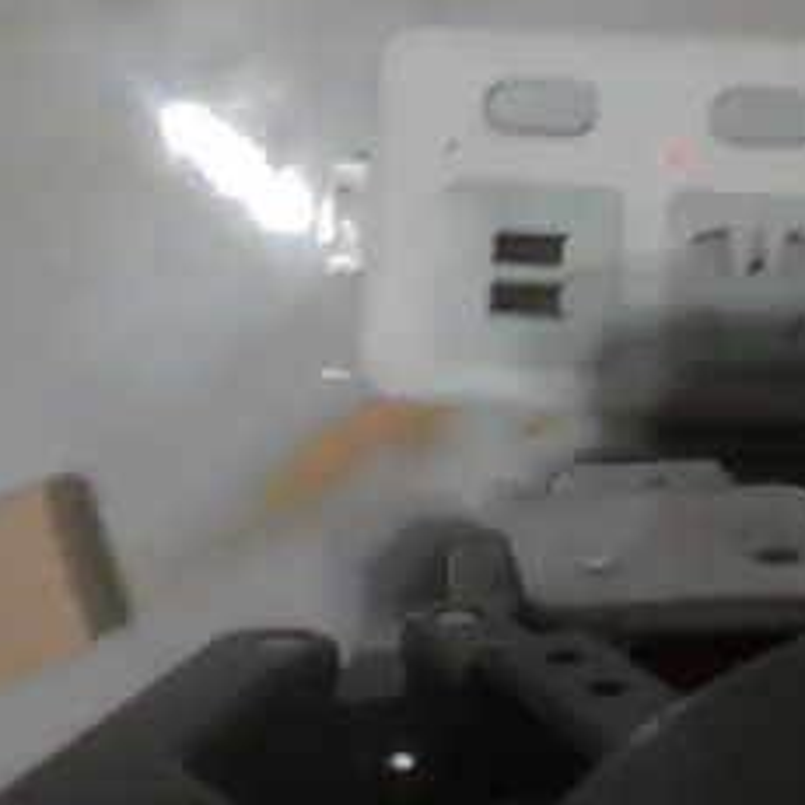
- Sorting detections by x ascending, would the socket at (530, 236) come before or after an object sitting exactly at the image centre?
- after
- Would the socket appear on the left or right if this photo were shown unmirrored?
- right
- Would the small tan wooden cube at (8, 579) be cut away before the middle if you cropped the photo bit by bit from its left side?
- yes
